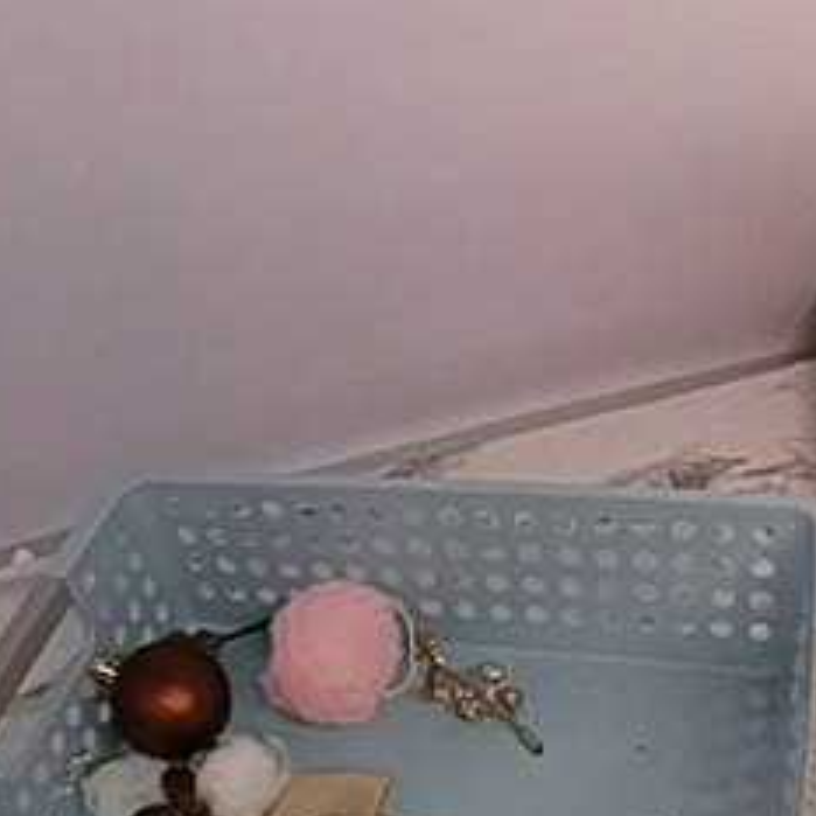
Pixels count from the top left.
Suppose the gold sprig and the brown ball trade spots. Would the gold sprig then be the one farther right in the image?
Answer: no
Starting above the brown ball, does the gripper need to move right in the image to reach the pink pom-pom?
Answer: yes
In a mirrored copy of this image, which would be further right, the pink pom-pom or the gold sprig?
Answer: the pink pom-pom
